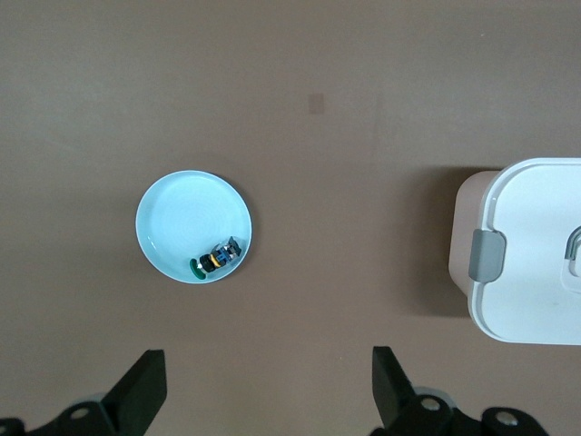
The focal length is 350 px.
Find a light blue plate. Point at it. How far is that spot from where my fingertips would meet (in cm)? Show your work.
Where the fingertips would meet: pixel (271, 355), depth ~ 16.4 cm
Light blue plate: pixel (191, 211), depth ~ 57.2 cm
Forward = object depth - fingertip depth = 57.2 - 16.4 = 40.8 cm
Right of the fingertips ~ -15.6 cm
Down from the fingertips ~ -8.0 cm
Total distance = sqrt(forward**2 + right**2 + down**2) = sqrt(40.8**2 + (-15.6)**2 + (-8.0)**2) = 44.4 cm
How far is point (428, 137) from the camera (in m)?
0.546
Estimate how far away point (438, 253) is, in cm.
58.4
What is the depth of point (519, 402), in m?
0.636
